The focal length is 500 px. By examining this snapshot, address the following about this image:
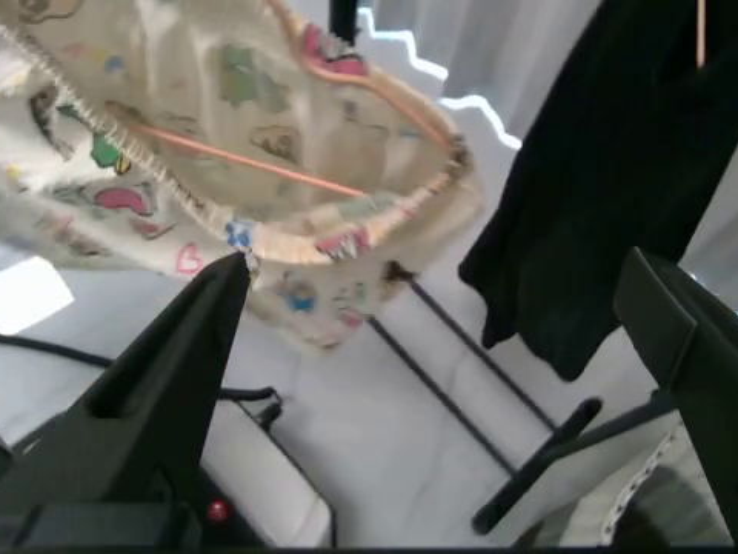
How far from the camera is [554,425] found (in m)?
1.096

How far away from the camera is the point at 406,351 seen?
45.66 inches

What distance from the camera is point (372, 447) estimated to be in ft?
3.472

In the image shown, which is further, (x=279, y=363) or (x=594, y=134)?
(x=279, y=363)

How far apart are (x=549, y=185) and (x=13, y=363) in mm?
1124

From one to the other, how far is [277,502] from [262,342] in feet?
1.437

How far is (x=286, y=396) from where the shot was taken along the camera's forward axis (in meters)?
1.093

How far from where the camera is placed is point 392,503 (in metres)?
1.008

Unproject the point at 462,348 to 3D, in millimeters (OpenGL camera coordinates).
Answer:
(222, -169, -1168)

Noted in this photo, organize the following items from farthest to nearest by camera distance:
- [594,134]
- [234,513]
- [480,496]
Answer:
1. [480,496]
2. [234,513]
3. [594,134]

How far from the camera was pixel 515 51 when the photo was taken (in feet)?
4.425

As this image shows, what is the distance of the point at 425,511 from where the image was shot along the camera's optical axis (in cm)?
100.5

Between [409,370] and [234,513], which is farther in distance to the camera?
[409,370]

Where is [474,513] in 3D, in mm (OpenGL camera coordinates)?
(219, -488, -1010)

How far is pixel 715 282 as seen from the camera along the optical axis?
1.243 m

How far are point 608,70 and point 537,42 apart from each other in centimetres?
92.4

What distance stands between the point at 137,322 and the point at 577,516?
951 mm

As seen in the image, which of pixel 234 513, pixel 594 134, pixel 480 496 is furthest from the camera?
pixel 480 496

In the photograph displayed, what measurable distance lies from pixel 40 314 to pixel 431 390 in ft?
2.889

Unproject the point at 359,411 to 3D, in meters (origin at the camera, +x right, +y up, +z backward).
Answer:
(-0.020, -0.295, -1.091)

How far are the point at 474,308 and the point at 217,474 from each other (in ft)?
2.298

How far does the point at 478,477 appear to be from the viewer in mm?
1040

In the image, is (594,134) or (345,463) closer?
(594,134)
